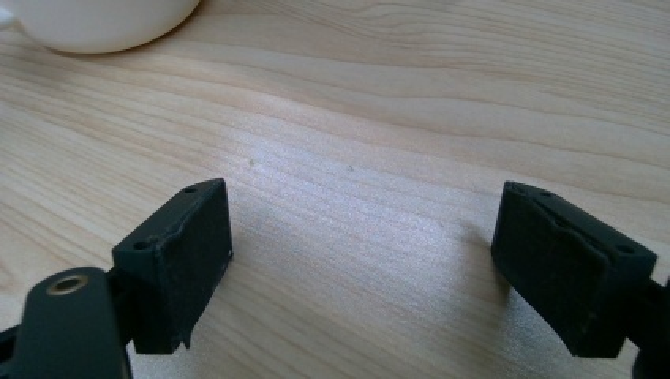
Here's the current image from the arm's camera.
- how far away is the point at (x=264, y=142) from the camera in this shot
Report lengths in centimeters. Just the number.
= 12.0
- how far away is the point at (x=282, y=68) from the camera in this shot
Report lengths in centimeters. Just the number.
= 13.6
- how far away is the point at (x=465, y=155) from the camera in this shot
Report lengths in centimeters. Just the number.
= 11.8
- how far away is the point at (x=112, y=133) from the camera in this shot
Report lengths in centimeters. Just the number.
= 12.2
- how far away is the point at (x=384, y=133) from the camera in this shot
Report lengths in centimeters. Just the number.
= 12.2
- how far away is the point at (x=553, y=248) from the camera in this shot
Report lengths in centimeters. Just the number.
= 6.9
